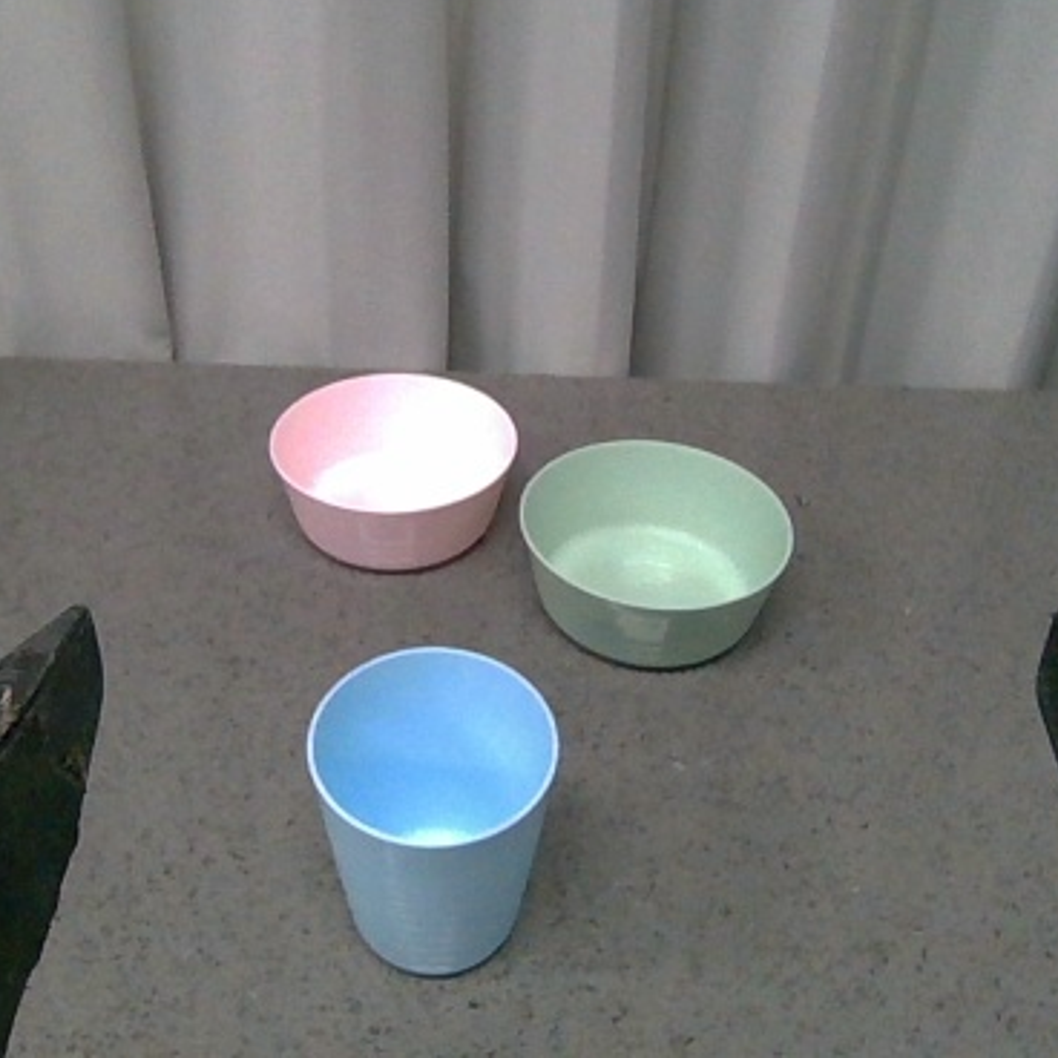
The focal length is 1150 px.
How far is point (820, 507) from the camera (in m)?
0.59
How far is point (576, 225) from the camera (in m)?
0.66
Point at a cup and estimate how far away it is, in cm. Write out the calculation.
Pixel: (435, 743)
Endpoints: (432, 648), (432, 973)
Span in pixels = 973 - 648 = 325 px
Real span: about 10.1 cm
Depth = focal length * real span / span in pixels = 1150 * 10.1 / 325 = 35.7 cm
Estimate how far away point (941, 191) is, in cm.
67.5
